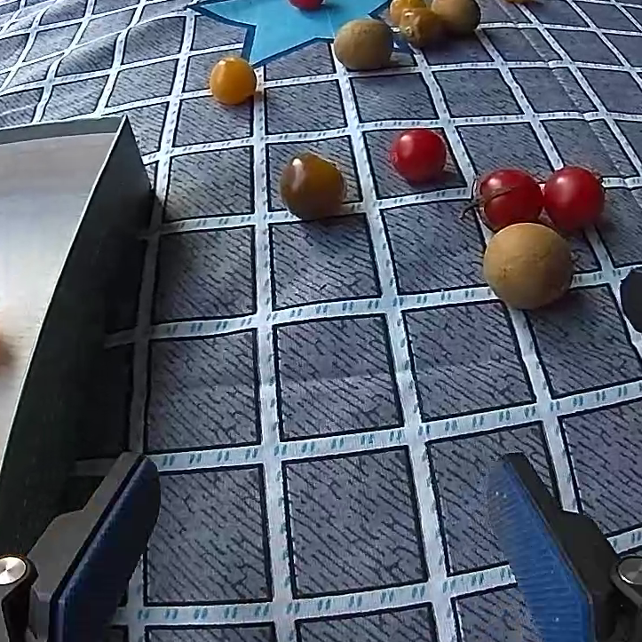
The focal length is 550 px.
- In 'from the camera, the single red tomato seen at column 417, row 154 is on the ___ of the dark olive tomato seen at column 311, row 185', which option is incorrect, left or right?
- left
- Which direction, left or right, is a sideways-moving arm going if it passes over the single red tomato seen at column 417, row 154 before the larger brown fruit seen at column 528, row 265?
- right
